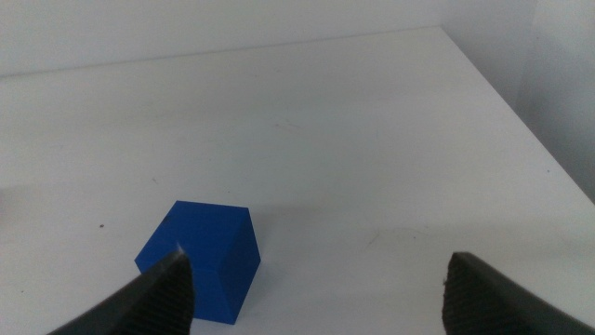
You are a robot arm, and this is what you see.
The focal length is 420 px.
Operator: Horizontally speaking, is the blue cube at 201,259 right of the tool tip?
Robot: no
